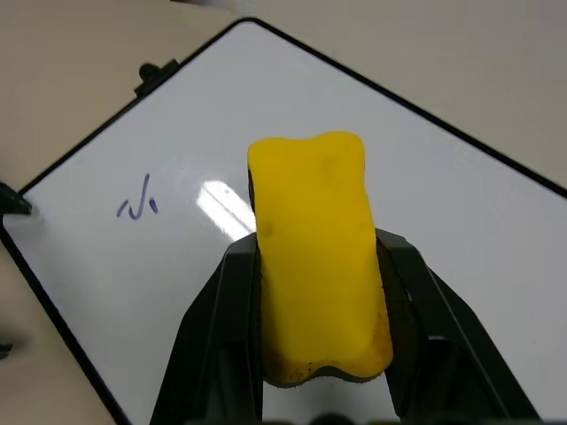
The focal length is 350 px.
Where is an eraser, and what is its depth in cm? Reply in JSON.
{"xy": [318, 266], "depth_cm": 8.1}
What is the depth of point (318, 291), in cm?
7.8
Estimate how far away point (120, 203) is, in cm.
17.6
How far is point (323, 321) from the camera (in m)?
0.075
